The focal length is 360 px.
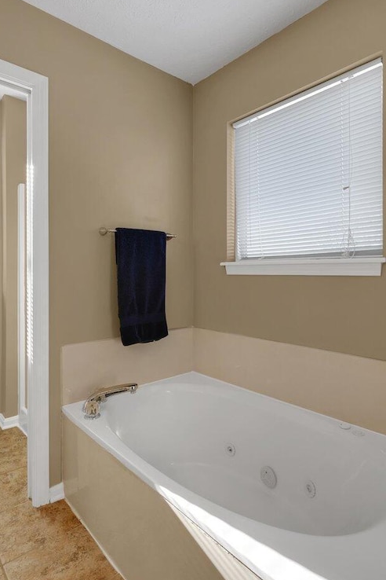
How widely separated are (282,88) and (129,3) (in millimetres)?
883

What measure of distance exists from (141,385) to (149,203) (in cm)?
117

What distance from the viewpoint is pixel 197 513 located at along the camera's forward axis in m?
1.06

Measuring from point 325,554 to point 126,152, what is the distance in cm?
213

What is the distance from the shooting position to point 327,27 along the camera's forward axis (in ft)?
5.66

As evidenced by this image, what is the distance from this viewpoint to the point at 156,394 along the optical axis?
2.20 m

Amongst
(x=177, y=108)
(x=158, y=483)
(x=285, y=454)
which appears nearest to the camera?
(x=158, y=483)

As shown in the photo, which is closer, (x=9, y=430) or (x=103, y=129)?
(x=103, y=129)

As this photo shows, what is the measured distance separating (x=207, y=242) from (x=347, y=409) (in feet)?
4.40

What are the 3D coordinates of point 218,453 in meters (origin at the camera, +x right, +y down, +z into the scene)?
(0.15, 0.94, 2.03)

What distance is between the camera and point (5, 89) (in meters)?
2.69

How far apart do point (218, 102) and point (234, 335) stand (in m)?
1.53

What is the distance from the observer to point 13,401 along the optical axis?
2.88m

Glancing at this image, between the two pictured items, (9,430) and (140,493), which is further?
(9,430)

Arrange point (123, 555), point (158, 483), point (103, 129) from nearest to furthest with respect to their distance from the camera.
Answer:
point (158, 483), point (123, 555), point (103, 129)

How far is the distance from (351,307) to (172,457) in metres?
1.31

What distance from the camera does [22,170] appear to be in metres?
2.90

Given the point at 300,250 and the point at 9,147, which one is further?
the point at 9,147

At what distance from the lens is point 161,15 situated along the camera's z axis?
1.86 m

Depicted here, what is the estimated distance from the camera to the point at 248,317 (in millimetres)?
2174

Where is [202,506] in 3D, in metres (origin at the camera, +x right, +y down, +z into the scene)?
(0.03, 0.66, 1.09)

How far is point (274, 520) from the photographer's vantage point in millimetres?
1662

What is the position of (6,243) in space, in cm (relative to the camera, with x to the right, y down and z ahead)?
(-148, -37, 286)
